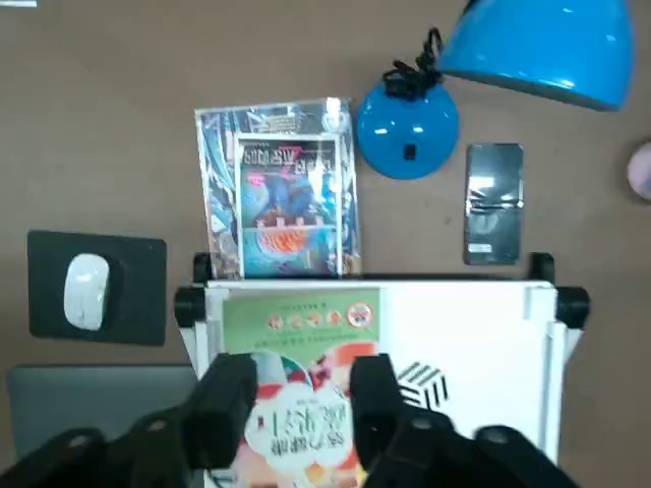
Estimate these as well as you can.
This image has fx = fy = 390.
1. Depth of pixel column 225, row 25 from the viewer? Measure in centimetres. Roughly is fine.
53 centimetres
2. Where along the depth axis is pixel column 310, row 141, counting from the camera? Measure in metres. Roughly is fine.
0.53 metres
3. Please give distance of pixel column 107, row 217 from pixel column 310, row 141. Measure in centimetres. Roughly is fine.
31 centimetres
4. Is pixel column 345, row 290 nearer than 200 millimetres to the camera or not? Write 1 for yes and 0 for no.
0
